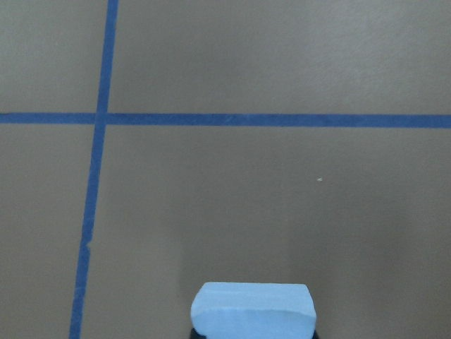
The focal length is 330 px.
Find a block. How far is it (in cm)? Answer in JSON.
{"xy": [227, 310], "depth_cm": 14.8}
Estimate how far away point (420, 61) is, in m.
0.26
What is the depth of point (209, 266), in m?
0.27
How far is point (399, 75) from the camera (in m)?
0.26
